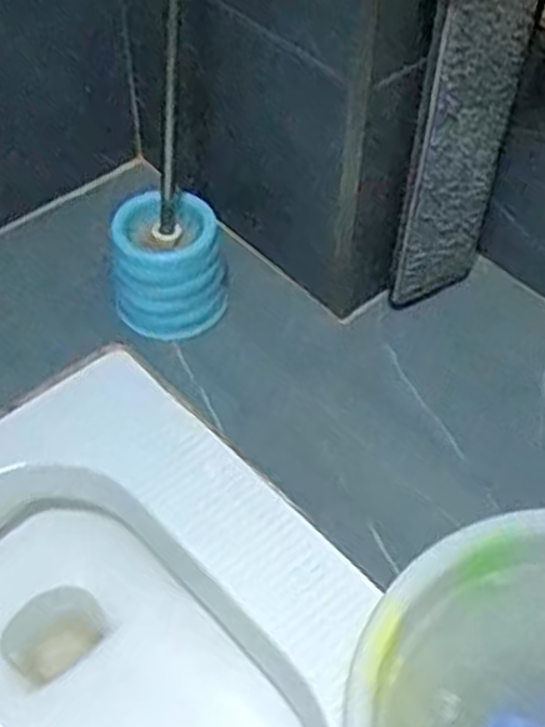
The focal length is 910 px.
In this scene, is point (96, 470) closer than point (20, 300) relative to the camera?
Yes

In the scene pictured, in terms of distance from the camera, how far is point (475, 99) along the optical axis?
828 mm

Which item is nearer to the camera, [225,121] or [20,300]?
[225,121]

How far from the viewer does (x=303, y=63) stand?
2.869ft

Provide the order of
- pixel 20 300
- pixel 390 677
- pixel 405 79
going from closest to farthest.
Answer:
pixel 390 677 < pixel 405 79 < pixel 20 300

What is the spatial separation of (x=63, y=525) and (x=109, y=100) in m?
0.51

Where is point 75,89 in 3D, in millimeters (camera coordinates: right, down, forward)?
(-232, -323, 1084)

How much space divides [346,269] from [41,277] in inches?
16.24

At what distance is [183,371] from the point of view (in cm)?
100.0

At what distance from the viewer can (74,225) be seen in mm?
1169

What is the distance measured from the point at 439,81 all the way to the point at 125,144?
1.633 feet

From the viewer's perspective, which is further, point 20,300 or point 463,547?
point 20,300

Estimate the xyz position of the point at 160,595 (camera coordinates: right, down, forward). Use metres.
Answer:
(-0.123, 0.255, 1.001)

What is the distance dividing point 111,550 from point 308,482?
9.06 inches

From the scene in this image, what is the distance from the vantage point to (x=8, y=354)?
117.6cm

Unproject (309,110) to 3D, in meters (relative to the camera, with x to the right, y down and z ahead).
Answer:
(0.037, -0.256, 0.930)

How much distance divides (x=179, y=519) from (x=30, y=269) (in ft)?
1.26

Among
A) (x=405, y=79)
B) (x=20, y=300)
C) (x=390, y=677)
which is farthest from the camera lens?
(x=20, y=300)

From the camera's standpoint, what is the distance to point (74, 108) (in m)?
1.09

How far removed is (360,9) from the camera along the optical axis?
770mm

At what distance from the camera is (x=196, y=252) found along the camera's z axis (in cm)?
99.6

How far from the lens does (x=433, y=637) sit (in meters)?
0.72

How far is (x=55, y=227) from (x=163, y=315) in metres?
0.24
